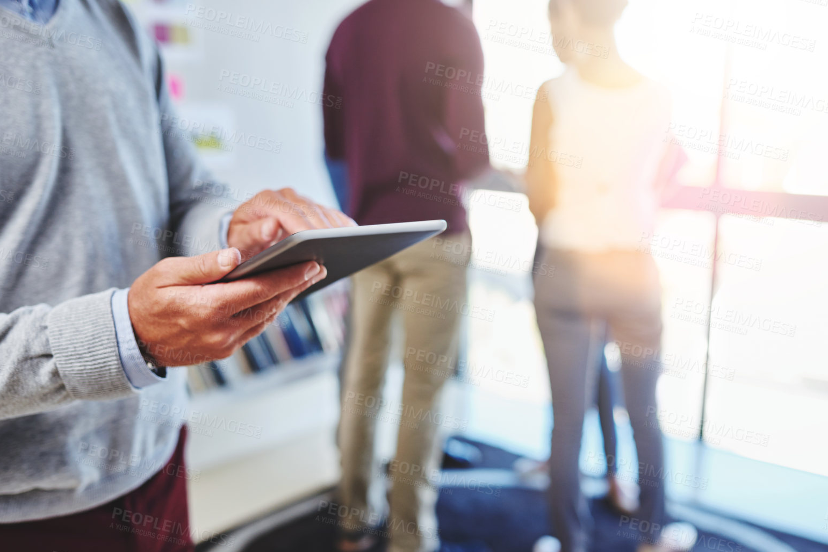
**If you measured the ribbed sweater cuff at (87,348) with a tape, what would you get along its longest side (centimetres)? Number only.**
8.7

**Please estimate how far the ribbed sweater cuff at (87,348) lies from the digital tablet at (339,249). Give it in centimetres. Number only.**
22.2

